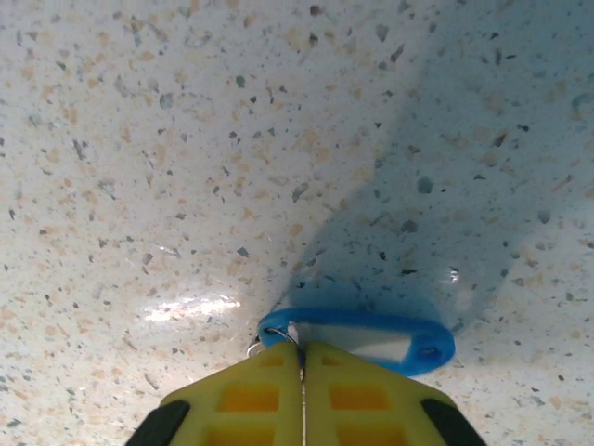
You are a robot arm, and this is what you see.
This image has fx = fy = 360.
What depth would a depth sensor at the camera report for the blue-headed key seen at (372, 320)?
It's roughly 91 millimeters from the lens.
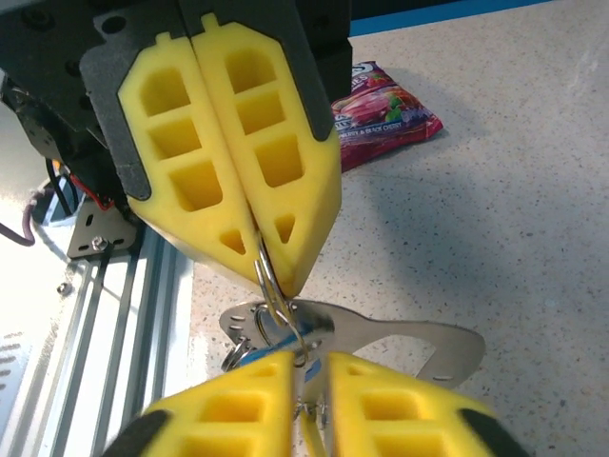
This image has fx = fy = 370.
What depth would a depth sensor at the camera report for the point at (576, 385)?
It's roughly 244 millimeters from the lens.
